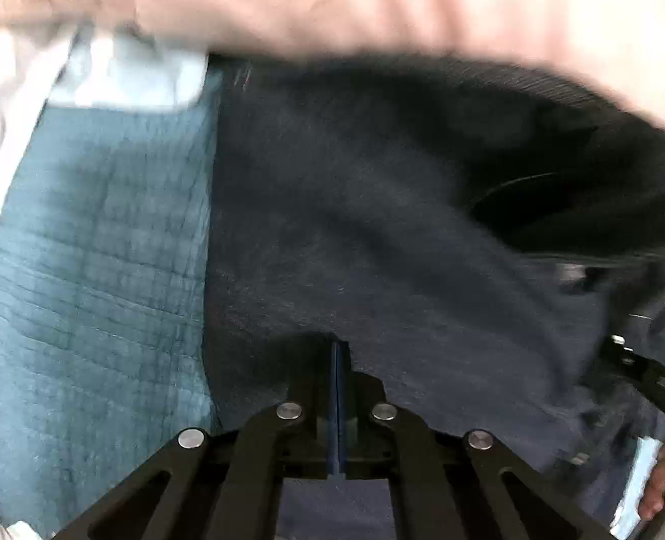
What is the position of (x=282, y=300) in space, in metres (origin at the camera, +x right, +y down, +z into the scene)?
(-0.020, 0.012, 0.122)

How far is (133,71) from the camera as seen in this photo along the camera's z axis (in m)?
0.108

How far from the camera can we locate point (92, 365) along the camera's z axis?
98 millimetres

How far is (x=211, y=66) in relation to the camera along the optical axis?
12.4 cm

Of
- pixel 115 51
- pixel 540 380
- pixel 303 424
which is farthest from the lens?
pixel 540 380

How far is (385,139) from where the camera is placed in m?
0.133

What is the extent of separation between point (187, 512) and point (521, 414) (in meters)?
0.174

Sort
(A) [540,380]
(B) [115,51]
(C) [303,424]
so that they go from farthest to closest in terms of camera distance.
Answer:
(A) [540,380]
(B) [115,51]
(C) [303,424]

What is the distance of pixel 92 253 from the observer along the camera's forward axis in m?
0.104

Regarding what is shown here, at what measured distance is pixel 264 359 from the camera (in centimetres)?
11.7

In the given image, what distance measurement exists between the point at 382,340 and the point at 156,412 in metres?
0.100

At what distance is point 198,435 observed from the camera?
0.221ft

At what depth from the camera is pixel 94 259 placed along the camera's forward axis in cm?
10.4

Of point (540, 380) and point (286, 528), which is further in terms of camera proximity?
point (540, 380)

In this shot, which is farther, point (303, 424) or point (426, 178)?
point (426, 178)

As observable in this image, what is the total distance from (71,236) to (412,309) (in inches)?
6.22

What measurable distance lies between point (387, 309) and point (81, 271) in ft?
0.445

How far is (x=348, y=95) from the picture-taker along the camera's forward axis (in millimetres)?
129

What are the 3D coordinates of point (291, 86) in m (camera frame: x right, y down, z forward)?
(-0.019, -0.087, 0.128)

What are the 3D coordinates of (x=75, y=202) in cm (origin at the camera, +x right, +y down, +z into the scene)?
(-11.8, -3.1, 10.4)

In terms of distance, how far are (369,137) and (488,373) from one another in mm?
129

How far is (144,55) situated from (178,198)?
0.270 feet
